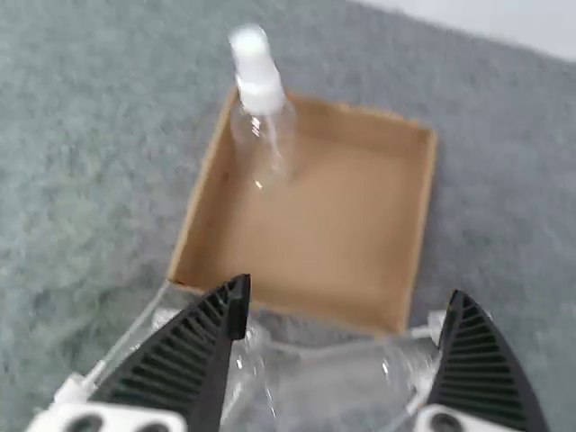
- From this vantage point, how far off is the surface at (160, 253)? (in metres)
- about 0.340m
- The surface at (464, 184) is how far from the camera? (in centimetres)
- about 38.4cm
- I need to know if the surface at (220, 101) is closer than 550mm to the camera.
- yes
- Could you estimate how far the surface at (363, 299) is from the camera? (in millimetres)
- about 349mm
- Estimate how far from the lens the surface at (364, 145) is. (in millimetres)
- about 391mm
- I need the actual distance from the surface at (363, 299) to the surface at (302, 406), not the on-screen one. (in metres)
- about 0.099m
